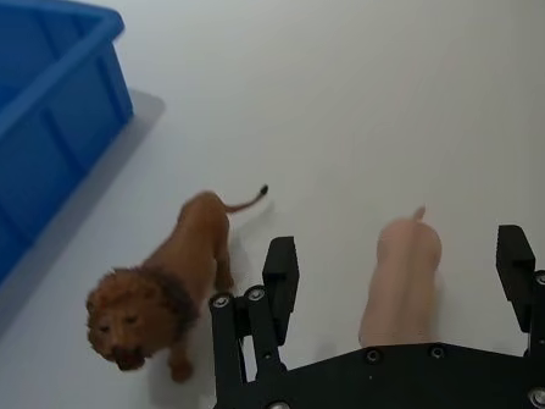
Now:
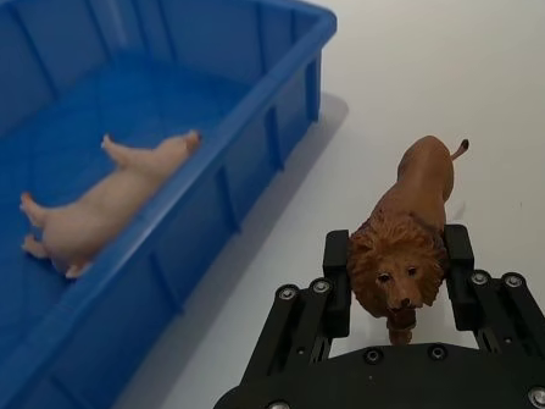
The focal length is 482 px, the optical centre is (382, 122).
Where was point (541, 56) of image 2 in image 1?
[367, 31]
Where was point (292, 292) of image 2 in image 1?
on the gripper
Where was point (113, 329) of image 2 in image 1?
out of view
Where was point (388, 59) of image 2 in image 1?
[212, 49]
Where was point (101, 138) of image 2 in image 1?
out of view
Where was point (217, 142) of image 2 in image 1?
out of view
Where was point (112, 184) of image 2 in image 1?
out of view
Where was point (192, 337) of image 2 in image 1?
out of view
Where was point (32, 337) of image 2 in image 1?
out of view
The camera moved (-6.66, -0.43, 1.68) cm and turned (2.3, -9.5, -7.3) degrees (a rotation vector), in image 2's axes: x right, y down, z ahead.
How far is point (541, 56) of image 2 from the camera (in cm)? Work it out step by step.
Match in image 1: (367, 31)
Lens distortion: small
With the camera's turn undone = (367, 31) rotated by (-2.3, 9.5, 7.3) degrees = (458, 54)
Disparity in x = 458 − 541 = -83 px
Pixels from centre = 458 − 382 = 76 px
Depth = (focal length × move right − pixels from centre × move ahead) ÷ disparity = (482 × (-6.66) − 76 × 1.68) ÷ (-83) = (-3210.12 − 127.68) ÷ (-83) = -3337.8 ÷ (-83) = 40.2 cm
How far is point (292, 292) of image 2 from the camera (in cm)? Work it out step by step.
Match in image 1: it moves with the camera, so can't triangulate
Depth by eye ≈ 14.5 cm
